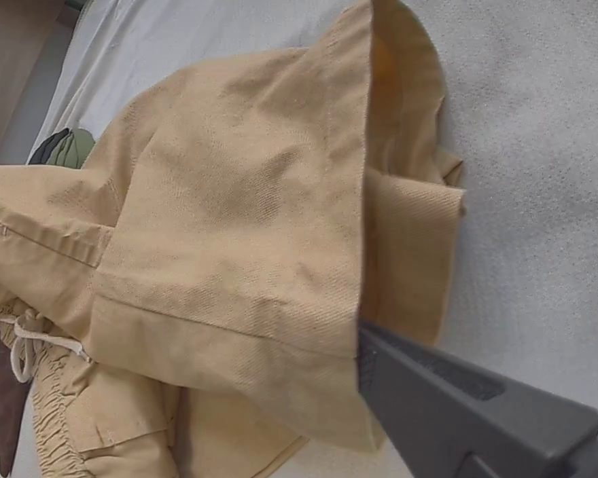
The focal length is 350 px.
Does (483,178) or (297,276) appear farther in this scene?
(483,178)

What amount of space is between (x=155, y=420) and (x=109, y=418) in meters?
0.026

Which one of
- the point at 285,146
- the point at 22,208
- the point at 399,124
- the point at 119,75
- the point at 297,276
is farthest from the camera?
the point at 119,75

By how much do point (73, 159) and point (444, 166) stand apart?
1.416ft

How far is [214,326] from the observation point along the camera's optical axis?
0.107 meters

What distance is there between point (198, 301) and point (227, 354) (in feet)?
0.063

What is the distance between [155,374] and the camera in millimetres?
145

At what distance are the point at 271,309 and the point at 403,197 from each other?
4.6 cm

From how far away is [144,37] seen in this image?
406 millimetres

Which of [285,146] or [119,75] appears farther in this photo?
[119,75]

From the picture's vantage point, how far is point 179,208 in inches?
5.42

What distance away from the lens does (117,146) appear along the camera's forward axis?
0.233 m

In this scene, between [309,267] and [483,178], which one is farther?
[483,178]

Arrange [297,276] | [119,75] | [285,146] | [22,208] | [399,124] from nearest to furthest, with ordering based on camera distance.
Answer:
[297,276] → [285,146] → [399,124] → [22,208] → [119,75]

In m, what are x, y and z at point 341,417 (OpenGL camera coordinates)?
(0.015, -0.051, -0.105)

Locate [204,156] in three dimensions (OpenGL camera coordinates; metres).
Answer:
(-0.038, 0.033, -0.139)

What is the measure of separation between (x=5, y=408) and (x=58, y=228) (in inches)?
13.82

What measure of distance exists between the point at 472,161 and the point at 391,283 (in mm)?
62

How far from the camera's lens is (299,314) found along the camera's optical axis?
9.3 cm

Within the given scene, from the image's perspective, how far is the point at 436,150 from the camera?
0.475 feet

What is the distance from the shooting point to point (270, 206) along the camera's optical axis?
0.118 m

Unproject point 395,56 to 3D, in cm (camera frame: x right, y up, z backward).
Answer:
(4.6, 7.4, -14.3)

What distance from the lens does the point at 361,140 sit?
10.1 centimetres
